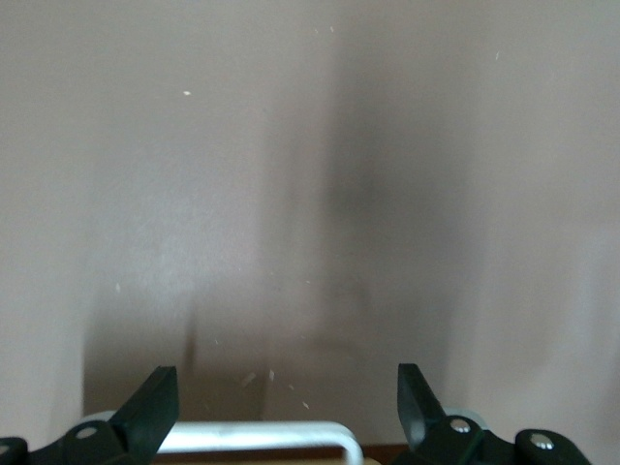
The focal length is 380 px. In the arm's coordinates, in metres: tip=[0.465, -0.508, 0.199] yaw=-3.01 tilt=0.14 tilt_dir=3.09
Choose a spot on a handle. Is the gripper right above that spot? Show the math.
Handle: pixel (253, 436)
Going straight down, the gripper lands at: (274, 277)
Error right in the picture ≈ -0.019 m
Error up in the picture ≈ -0.063 m
Picture right, in the arm's axes = (cos(yaw), sin(yaw)) = (cos(-3.01), sin(-3.01)) = (-0.991, -0.131)
Picture up, in the arm's axes = (-sin(yaw), cos(yaw)) = (0.131, -0.991)
Move = error right * picture right + error up * picture up = -0.019 * (-0.991, -0.131) + (-0.063) * (0.131, -0.991) = (0.011, 0.065) m
Target = tip + move = (0.465, -0.508) + (0.011, 0.065) = (0.476, -0.443) m
Length of the move = sqrt(0.011^2 + 0.065^2) = 0.066 m
Lined up (within 0.02 m)? 0.066 >= 0.02, so no
